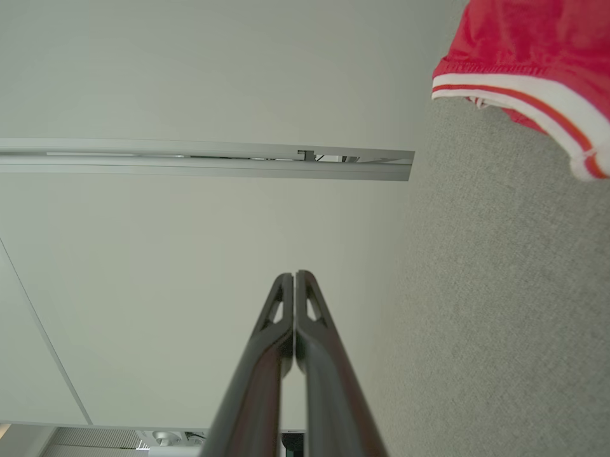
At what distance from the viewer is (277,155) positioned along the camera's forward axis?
2.278 feet

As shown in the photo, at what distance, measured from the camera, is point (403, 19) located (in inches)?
23.45

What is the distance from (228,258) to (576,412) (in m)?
0.724

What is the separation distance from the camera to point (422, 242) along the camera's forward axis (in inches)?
12.13

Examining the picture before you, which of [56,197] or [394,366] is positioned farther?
[56,197]

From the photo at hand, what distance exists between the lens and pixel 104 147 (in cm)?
67.3

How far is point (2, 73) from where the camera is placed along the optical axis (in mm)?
610

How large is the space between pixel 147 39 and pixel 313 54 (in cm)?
31.5

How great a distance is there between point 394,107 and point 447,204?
0.452 m

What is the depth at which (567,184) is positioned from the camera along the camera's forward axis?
0.513 ft

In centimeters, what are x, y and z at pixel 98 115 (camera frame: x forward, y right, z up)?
(65.1, -43.2, 23.7)

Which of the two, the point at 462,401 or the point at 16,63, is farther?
the point at 16,63

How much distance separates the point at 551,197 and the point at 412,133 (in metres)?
0.547

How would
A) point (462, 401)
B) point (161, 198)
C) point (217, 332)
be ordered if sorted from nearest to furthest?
point (462, 401), point (161, 198), point (217, 332)

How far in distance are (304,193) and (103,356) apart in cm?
80.0

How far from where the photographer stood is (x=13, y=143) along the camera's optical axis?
626 mm

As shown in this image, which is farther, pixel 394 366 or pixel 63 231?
pixel 63 231

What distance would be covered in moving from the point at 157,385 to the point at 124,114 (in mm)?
819

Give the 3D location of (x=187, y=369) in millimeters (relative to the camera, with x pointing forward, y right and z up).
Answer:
(935, -369, -444)

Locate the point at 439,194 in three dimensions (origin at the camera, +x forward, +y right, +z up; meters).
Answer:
(0.288, 0.119, 0.030)

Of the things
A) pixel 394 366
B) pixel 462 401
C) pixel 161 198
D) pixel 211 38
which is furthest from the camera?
pixel 161 198

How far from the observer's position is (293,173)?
2.325 feet

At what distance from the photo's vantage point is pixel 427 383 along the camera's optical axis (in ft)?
0.893
